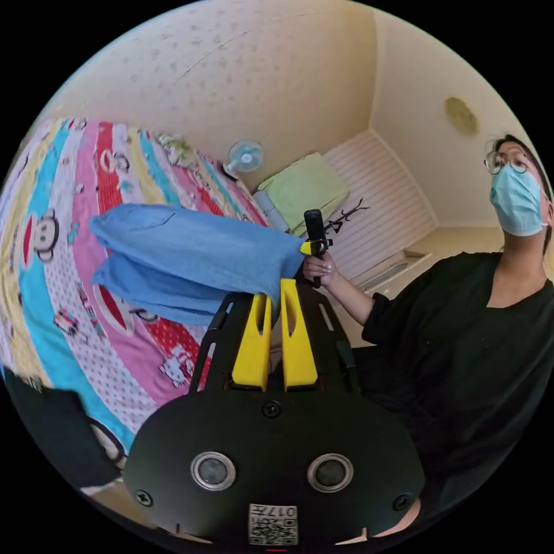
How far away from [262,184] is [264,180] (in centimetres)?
6.2

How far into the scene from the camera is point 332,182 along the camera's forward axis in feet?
6.930

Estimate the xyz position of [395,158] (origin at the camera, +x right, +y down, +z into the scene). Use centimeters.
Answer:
(192.7, -207.4, 181.7)

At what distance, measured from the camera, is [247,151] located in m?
1.229

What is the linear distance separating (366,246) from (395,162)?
5.292 feet

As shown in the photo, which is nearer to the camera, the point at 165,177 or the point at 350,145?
the point at 165,177

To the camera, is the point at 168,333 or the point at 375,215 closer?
the point at 168,333

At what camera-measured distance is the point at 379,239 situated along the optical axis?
2.319 metres

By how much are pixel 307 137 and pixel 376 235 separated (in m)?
1.823

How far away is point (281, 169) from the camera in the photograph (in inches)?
84.76

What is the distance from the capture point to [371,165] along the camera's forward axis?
2007mm

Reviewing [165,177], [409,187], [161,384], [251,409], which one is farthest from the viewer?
[409,187]

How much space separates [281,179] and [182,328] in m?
2.489

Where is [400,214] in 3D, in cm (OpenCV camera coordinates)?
(196.6, -110.9, 209.0)

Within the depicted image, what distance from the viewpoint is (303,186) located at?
2.183 m

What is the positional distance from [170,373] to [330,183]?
2707 mm

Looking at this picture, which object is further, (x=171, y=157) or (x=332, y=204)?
(x=332, y=204)

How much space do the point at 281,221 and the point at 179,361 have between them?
2.284m

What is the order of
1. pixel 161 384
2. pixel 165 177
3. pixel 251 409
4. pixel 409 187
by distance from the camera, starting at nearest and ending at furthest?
pixel 251 409
pixel 161 384
pixel 165 177
pixel 409 187

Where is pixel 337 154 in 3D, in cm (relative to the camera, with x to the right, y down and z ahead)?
(95.0, -215.1, 211.7)

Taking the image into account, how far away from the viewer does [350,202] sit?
2302 mm

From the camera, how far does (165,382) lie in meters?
0.306

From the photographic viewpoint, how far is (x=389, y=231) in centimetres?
222.8
